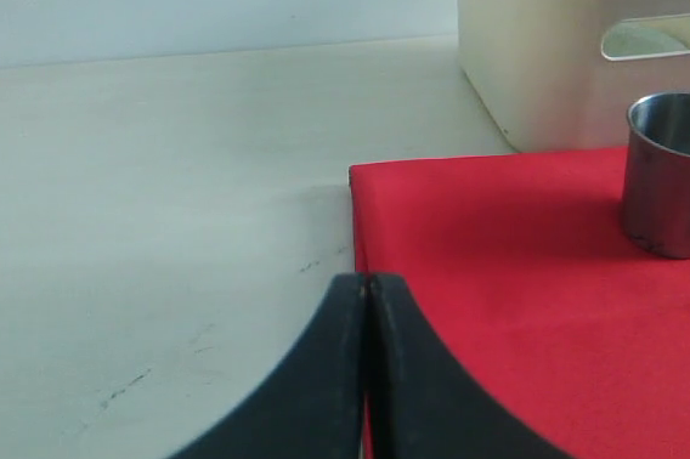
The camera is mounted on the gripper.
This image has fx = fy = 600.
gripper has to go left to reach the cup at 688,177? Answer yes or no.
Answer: no
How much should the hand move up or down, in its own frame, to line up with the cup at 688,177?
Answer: 0.059 m down.
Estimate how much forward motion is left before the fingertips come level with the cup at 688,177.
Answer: 0.217 m.
